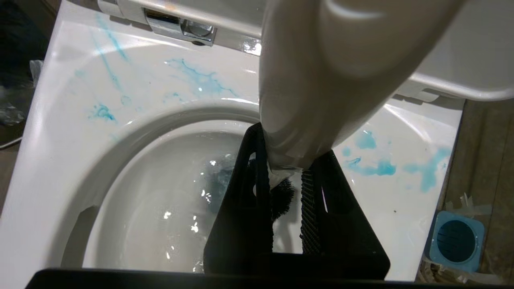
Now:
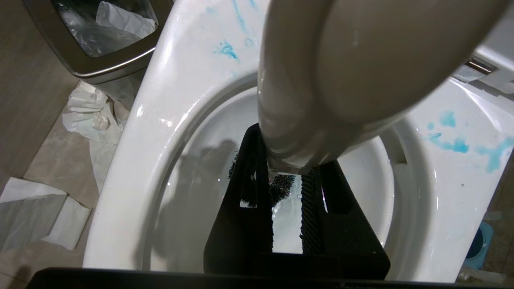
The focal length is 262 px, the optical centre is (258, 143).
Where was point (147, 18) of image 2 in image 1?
hidden
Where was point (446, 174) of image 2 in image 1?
[374, 203]
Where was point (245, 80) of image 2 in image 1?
[136, 137]
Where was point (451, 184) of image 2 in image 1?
[382, 213]
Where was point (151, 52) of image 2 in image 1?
hidden
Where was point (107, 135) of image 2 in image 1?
hidden
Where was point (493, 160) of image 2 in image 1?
[427, 176]
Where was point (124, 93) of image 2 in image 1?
hidden
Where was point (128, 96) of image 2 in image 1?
hidden
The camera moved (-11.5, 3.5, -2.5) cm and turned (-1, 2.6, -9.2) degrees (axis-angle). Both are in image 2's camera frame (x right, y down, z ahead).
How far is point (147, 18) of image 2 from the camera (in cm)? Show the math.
Same point in image 1: hidden, so can't triangulate
Depth by eye ≈ 48.7 cm
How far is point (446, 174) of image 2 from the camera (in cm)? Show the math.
Same point in image 1: (374, 203)
Lens distortion: small
Corrected for the turn = (374, 203) rotated by (1, -2.6, 9.2) degrees = (349, 214)
Disparity in x = 349 - 446 = -97 px
Pixels from centre = 349 - 258 = 91 px
Depth = (focal length * move right - pixels from centre * move ahead) / disparity = (262 * (-11.5) - 91 * (-2.5)) / (-97) = (-3013 - (-227.5)) / (-97) = -2785.5 / (-97) = 28.7 cm
